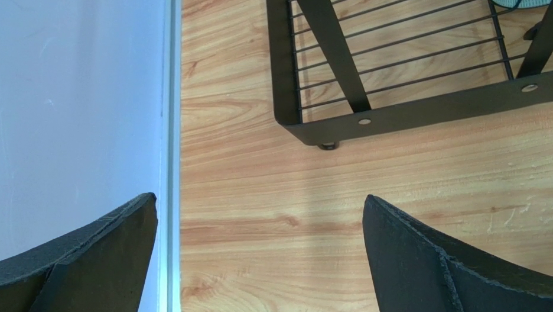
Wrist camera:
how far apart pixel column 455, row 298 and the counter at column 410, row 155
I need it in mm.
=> 233 millimetres
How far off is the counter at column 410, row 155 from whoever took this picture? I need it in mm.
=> 301 millimetres
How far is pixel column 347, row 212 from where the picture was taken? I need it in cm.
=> 30.9 centimetres
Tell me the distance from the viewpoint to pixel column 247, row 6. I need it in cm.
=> 39.7 centimetres
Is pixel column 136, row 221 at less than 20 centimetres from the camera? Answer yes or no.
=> yes
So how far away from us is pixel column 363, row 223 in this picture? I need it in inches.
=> 5.9 inches
